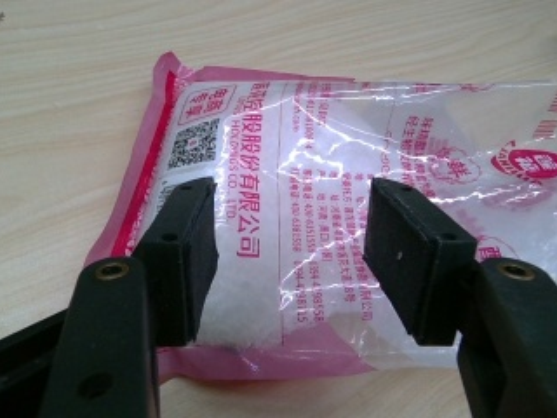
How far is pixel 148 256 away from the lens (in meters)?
0.076

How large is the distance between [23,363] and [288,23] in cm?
26.8

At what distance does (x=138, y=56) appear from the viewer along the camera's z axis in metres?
0.225

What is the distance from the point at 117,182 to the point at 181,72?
7.2 centimetres

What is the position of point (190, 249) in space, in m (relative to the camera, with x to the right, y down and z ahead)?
(-0.018, 0.009, 0.079)

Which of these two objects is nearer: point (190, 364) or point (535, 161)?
point (190, 364)

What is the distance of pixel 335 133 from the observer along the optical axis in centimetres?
14.8

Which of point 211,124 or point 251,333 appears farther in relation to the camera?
point 211,124

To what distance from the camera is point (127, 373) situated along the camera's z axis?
0.163 feet

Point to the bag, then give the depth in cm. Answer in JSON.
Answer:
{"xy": [352, 164], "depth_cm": 14.7}

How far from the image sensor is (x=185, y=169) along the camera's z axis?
0.140 m

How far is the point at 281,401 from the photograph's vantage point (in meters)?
0.132

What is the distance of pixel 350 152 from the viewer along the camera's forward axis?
148 millimetres

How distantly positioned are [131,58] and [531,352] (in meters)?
0.238

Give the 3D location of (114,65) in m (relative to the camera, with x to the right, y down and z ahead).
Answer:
(-0.097, -0.084, 0.218)

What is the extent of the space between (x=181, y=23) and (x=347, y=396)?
242 millimetres

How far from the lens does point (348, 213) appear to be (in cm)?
14.1

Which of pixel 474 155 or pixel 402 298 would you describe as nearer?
pixel 402 298
